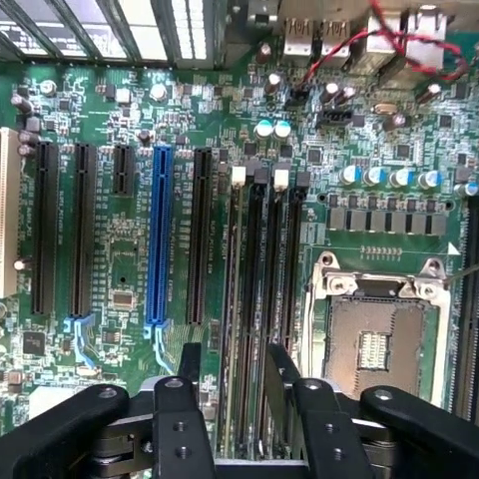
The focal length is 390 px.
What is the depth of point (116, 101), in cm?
20.6
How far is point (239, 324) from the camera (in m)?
0.21
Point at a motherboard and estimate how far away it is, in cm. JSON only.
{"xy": [124, 269], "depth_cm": 21.0}
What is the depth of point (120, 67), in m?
0.20
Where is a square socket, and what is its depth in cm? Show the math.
Location: (375, 339)
Edges: (328, 345), (418, 353)
Span in pixels = √((418 - 328)² + (353 - 345)²) = 90 px
Actual span ≈ 4.8 cm
Depth = focal length · actual span / span in pixels = 390 · 4.8 / 90 = 20.8 cm
